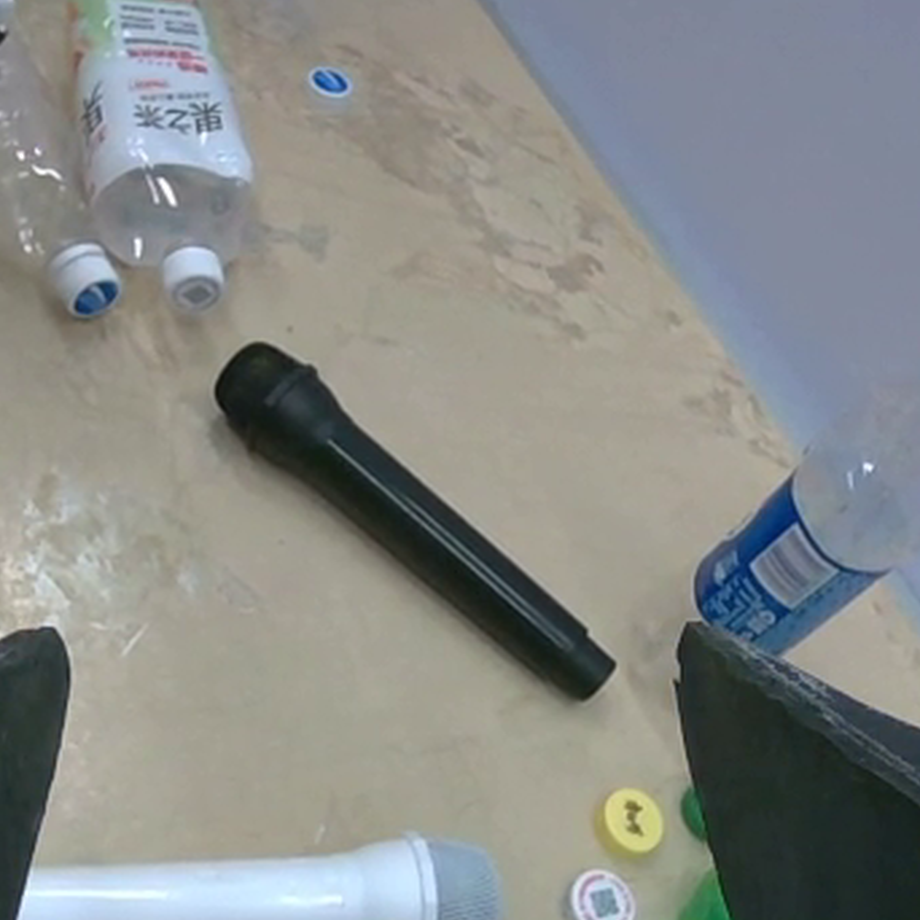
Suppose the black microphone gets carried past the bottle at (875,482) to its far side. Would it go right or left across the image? Right
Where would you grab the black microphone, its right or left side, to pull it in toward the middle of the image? Right
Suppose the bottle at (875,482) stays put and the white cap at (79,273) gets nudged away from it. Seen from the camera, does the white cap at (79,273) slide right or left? Left
